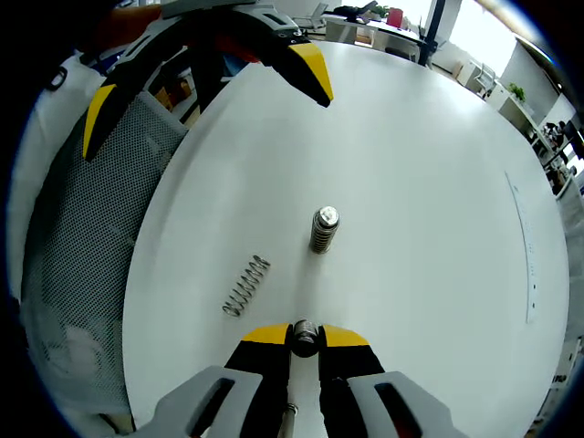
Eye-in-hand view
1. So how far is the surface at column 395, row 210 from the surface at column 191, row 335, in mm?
224
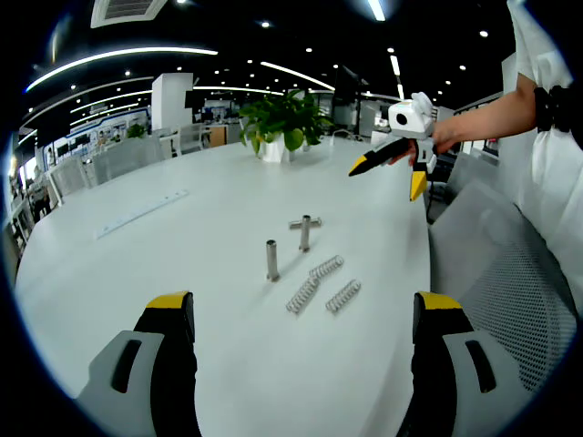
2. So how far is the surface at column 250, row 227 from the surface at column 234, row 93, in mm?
6904
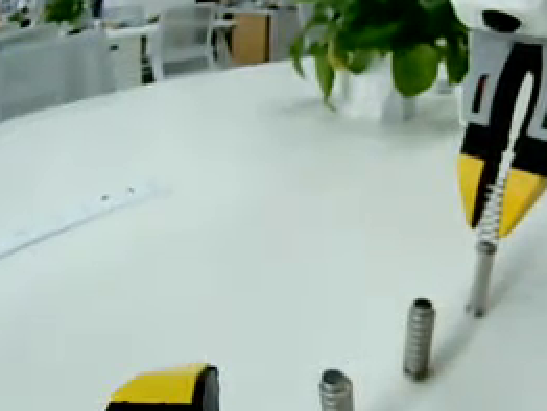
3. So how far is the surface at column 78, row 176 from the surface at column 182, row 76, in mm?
2762
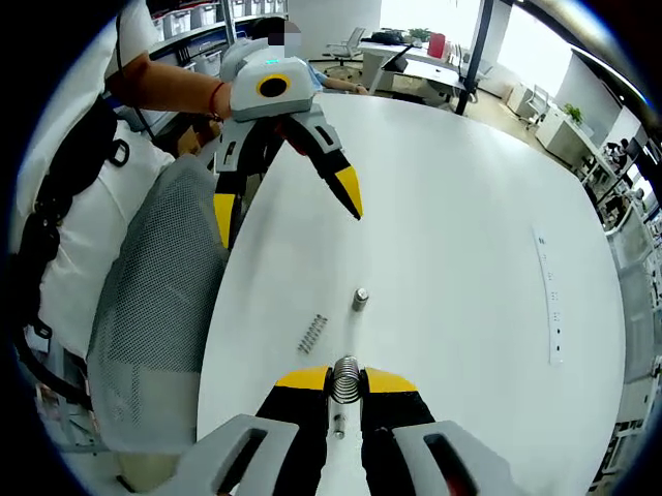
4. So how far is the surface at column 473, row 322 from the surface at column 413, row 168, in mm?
304
